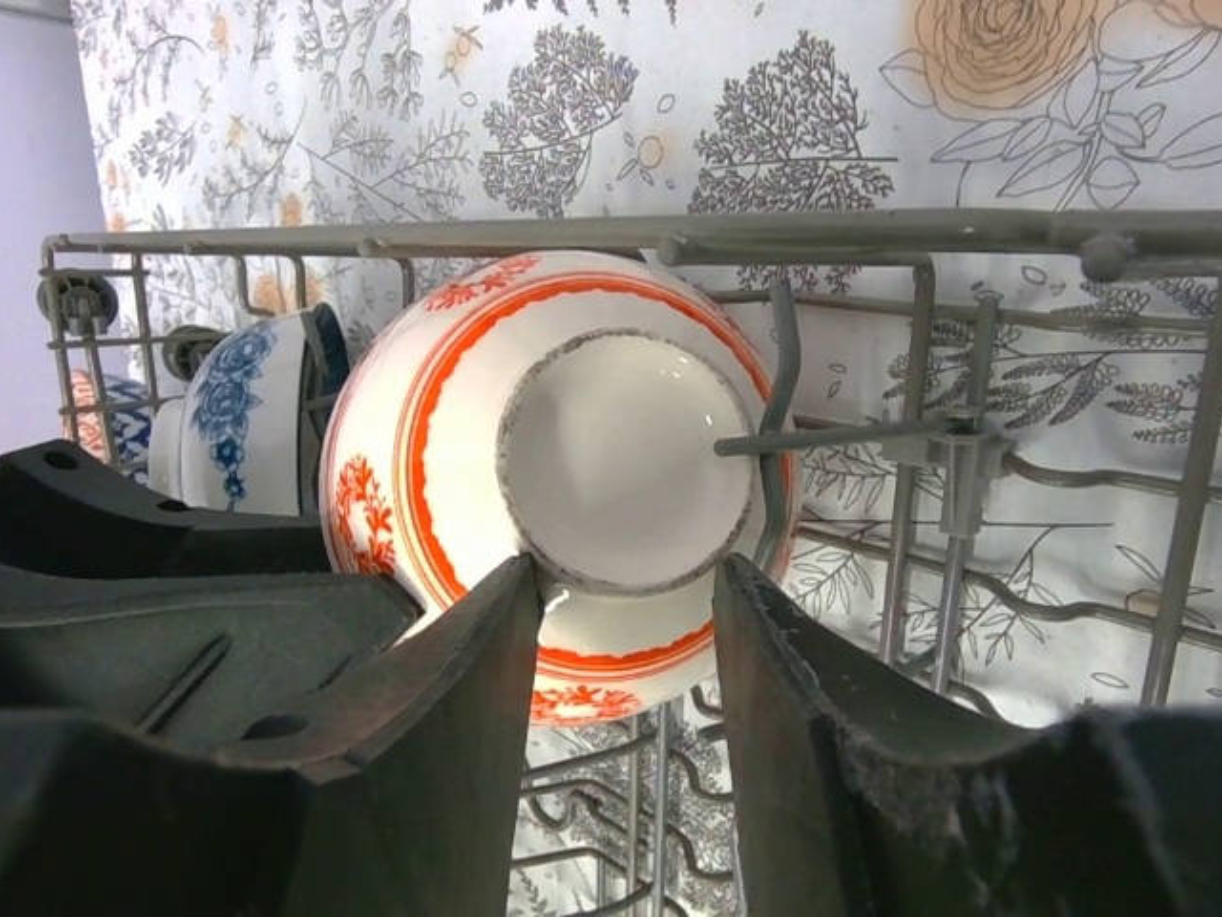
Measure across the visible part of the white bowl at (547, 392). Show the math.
Actual size ≈ 9.4 cm
Opposite edges: (339, 402), (752, 551)
Size in the image = √((752 - 339)² + (551 - 402)²) = 439 px
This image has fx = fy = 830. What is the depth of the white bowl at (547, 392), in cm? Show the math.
Depth = focal length × actual size / size in the image = 830 × 9.4 / 439 = 17.8 cm
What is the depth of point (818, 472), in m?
0.217
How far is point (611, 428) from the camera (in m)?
0.166
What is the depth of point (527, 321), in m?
0.168
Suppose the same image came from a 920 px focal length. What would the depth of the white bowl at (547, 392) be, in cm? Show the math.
Depth = focal length × actual size / size in the image = 920 × 9.4 / 439 = 19.7 cm
